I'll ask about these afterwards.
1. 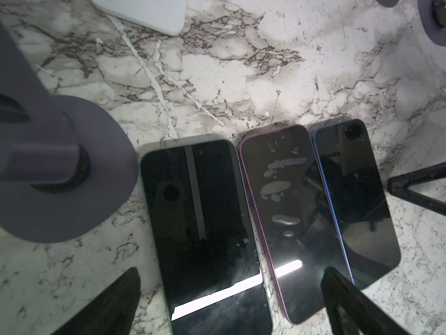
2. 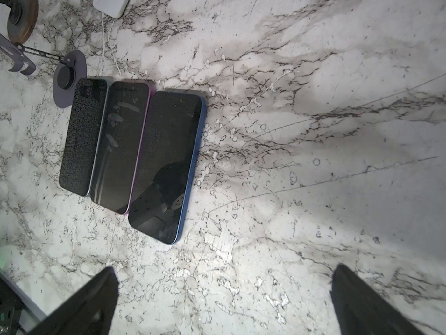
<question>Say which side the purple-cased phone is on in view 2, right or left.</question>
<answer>left</answer>
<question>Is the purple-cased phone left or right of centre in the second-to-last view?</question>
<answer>right</answer>
